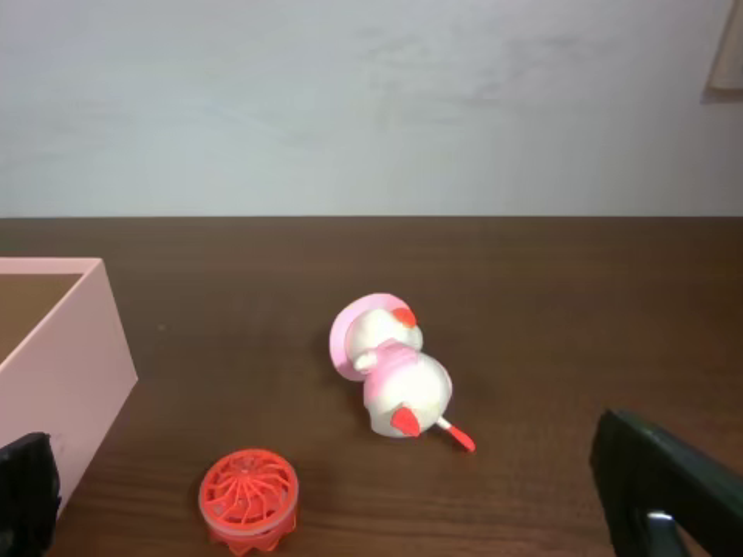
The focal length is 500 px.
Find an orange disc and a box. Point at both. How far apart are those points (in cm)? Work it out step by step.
Orange disc: pixel (249, 495), depth ≈ 25.5 cm
Box: pixel (25, 386), depth ≈ 25.3 cm
Offset in the image plane ≈ 12.7 cm
Depth offset = 25.5 − 25.3 = 0.2 cm
Total distance = √(offset in the image plane² + depth offset²) = √(12.7² + 0.2²) = 12.7 cm
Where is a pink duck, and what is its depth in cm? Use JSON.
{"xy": [389, 372], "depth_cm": 30.2}
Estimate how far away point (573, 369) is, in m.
0.363
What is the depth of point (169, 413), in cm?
34.6
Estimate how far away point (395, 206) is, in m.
0.615
